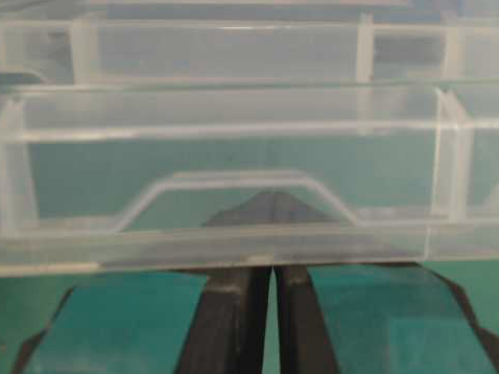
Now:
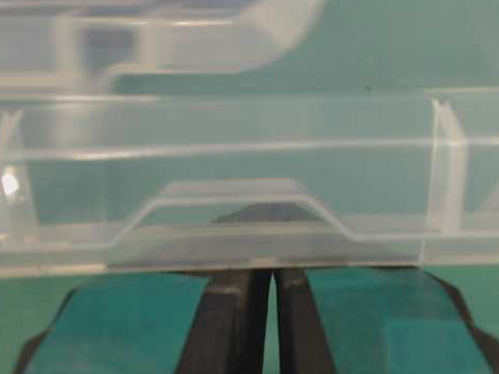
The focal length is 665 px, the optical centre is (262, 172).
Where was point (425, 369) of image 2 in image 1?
on the gripper
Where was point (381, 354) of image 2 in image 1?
on the gripper
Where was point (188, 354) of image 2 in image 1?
on the gripper
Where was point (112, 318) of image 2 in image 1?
on the gripper
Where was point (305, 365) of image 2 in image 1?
on the gripper
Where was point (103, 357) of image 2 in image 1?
on the gripper
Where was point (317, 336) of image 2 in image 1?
on the gripper
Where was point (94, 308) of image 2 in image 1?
on the gripper
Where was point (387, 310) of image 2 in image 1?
on the gripper
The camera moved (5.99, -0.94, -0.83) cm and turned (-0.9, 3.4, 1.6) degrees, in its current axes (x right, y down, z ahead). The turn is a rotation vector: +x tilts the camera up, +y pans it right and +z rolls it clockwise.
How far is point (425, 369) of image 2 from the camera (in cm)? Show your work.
Same point in image 1: it moves with the camera, so can't triangulate
Depth ≈ 7.0 cm
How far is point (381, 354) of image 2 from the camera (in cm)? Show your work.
Same point in image 1: it moves with the camera, so can't triangulate
Depth ≈ 7.3 cm
